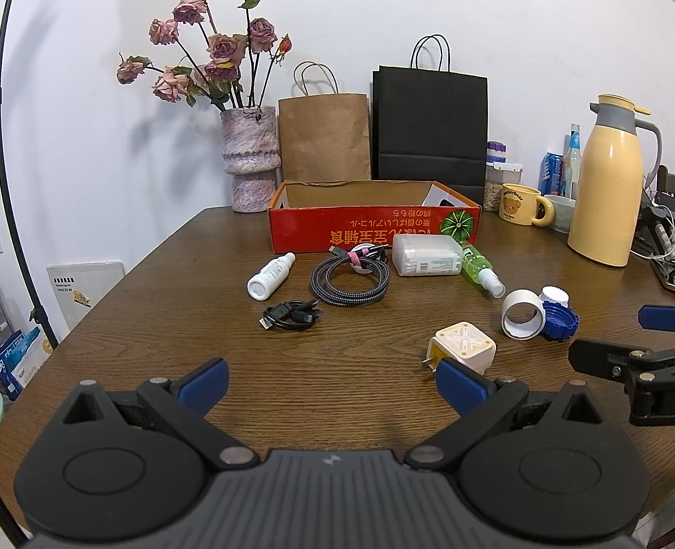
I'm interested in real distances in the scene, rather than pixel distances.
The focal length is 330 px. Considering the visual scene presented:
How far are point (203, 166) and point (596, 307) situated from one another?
89.3 cm

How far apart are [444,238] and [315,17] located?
2.101 ft

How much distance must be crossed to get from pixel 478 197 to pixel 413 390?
1.976ft

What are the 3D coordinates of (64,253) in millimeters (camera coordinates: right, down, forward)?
(-978, -82, 863)

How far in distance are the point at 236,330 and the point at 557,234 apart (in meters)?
0.667

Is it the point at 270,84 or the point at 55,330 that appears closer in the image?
the point at 270,84

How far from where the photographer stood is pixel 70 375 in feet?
0.765

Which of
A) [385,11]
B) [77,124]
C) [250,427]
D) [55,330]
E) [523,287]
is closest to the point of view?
[250,427]

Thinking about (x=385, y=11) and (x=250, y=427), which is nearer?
(x=250, y=427)

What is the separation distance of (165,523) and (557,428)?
0.084m

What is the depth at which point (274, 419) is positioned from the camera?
0.710 feet

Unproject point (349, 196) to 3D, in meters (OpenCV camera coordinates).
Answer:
(0.026, -0.167, 0.686)

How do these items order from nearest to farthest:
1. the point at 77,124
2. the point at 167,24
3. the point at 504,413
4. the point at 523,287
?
the point at 504,413 < the point at 523,287 < the point at 167,24 < the point at 77,124

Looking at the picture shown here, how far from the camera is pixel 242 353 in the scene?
0.284 metres

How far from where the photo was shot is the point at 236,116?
2.002 feet

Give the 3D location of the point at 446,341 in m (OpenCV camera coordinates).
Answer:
(0.086, 0.052, 0.244)

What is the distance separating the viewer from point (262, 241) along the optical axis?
546 mm

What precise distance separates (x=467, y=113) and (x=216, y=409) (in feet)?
2.367

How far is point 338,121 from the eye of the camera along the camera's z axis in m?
0.683

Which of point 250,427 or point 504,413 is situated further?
point 250,427

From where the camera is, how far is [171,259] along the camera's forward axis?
49.0 cm

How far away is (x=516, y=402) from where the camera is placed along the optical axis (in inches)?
3.05

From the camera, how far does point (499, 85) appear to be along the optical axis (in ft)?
2.247
